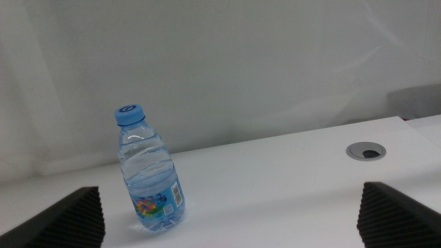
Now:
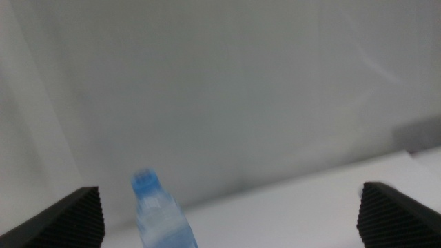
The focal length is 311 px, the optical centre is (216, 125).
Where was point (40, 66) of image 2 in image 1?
out of view
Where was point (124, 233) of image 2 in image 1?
[106, 173]
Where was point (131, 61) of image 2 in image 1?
out of view
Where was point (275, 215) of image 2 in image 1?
[260, 165]
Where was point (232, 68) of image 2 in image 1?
[232, 9]
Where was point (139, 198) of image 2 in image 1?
[122, 128]
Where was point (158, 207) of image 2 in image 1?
[142, 140]
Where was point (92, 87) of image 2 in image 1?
[80, 15]
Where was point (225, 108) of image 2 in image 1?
[221, 53]
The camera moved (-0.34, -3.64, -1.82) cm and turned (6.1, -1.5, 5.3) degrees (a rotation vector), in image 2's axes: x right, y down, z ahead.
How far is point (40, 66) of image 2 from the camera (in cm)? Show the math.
Match in image 1: out of view, so can't triangulate
Depth by eye: about 50.8 cm
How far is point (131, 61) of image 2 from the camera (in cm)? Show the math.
Match in image 1: out of view, so can't triangulate
Depth by eye: about 52.2 cm
